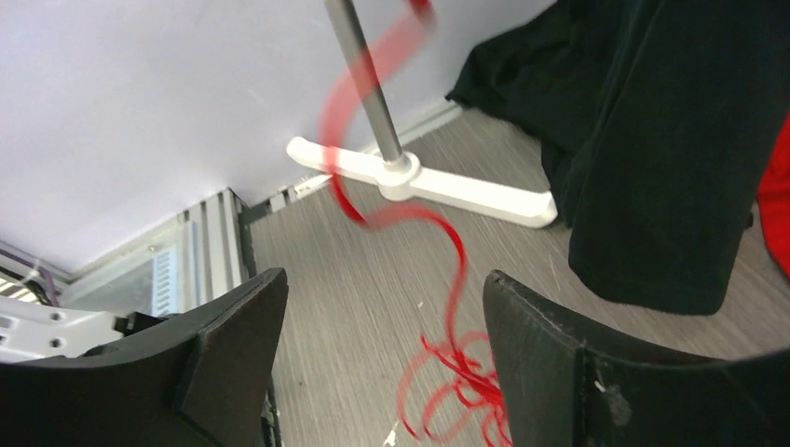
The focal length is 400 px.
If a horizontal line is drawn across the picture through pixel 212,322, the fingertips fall above it.
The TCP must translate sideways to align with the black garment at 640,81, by 9.2 cm to the right.
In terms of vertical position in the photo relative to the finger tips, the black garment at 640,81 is further up.
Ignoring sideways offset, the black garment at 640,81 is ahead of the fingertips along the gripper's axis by 4.9 cm.
